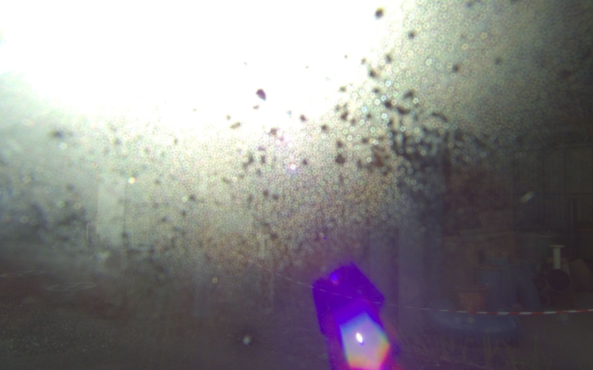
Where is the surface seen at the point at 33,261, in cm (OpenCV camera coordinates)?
(-707, 197, 1104)

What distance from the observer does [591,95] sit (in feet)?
36.6

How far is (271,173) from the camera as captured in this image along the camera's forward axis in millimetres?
10481

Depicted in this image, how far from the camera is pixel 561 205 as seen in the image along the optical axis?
612 inches

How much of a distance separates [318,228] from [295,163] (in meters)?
3.66

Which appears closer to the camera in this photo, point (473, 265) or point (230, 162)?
point (473, 265)

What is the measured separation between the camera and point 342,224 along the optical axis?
8528mm

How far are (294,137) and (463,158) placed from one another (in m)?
7.68

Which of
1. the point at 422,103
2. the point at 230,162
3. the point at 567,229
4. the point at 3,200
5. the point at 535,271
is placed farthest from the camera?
the point at 3,200

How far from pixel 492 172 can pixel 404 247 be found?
1448cm

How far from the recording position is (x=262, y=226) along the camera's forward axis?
221 inches

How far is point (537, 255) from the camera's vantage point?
25.7 feet

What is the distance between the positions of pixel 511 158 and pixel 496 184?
1208 millimetres

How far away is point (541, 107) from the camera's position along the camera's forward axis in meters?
12.3

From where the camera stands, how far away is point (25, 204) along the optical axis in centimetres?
1635

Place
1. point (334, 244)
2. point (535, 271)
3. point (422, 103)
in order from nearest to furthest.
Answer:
1. point (535, 271)
2. point (334, 244)
3. point (422, 103)

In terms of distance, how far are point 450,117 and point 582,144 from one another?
5.72 meters

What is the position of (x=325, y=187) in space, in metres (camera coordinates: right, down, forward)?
(0.90, 0.08, 12.18)

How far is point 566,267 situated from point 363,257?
347cm

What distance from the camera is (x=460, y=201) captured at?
703 inches

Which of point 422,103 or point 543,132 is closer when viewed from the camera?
point 422,103

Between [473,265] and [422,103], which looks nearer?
[473,265]

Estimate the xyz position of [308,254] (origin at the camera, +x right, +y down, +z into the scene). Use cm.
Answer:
(23, 127, 762)
